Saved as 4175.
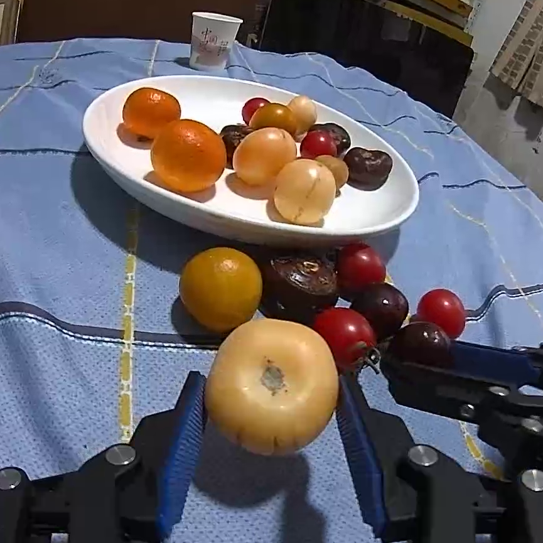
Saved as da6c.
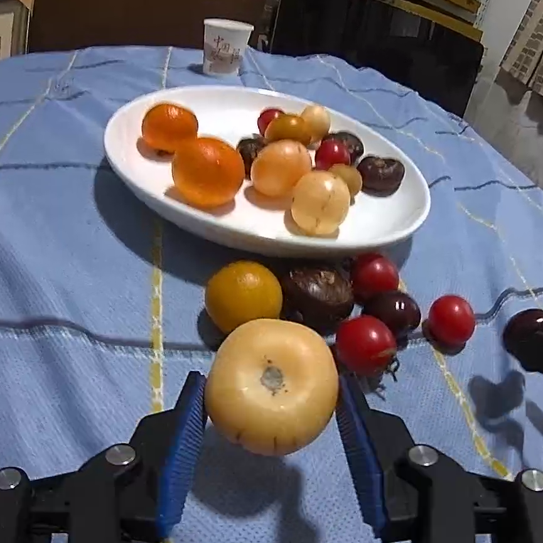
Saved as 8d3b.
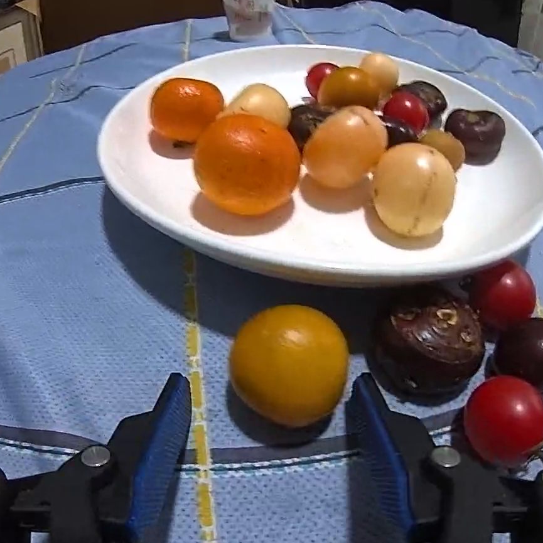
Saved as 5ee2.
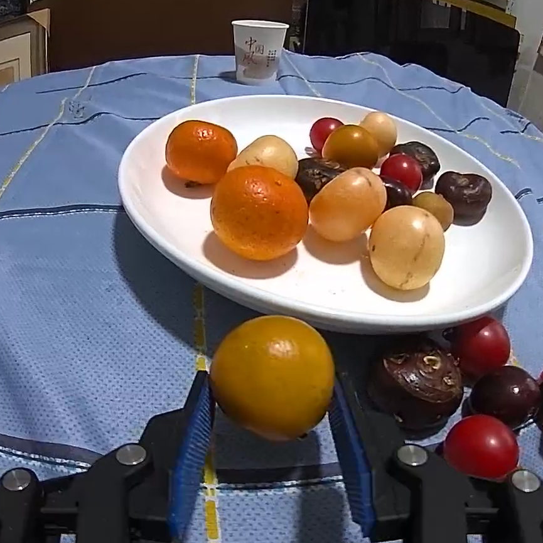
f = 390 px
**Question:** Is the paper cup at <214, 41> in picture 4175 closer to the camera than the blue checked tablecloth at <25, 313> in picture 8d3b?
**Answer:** no

